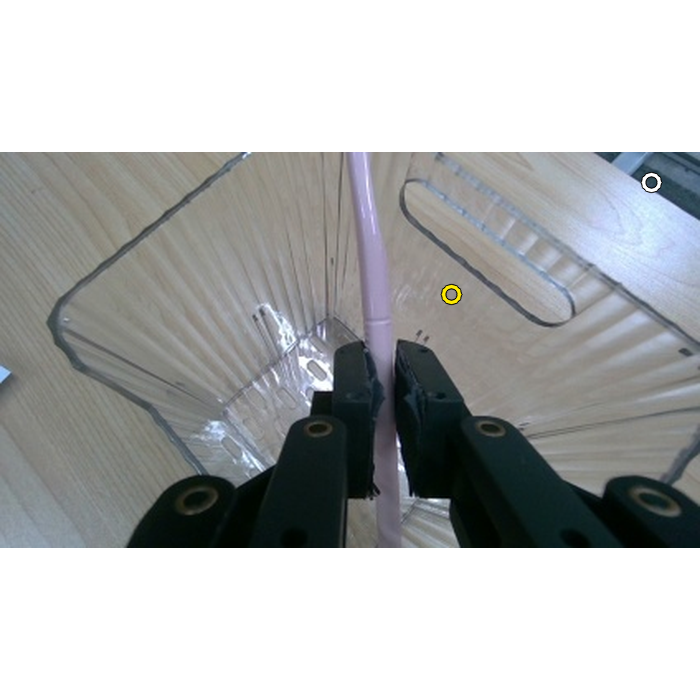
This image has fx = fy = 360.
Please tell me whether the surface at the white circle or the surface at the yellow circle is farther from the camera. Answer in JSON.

{"answer": "surface at the white circle"}

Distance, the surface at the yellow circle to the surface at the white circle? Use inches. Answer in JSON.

{"answer_in": 50.5}

